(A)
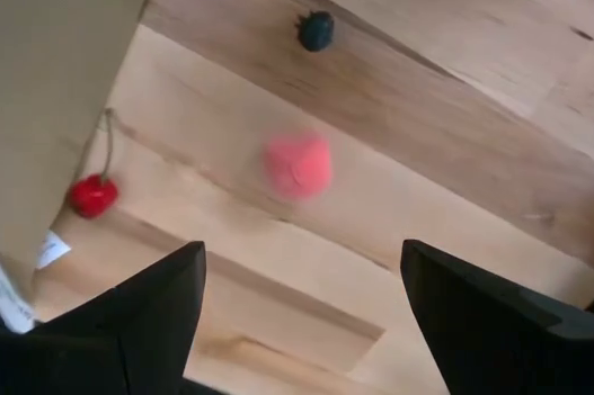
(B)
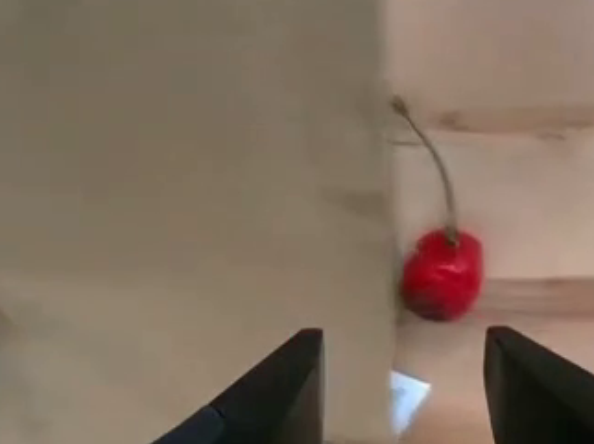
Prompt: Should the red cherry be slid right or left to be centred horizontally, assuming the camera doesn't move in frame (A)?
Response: right

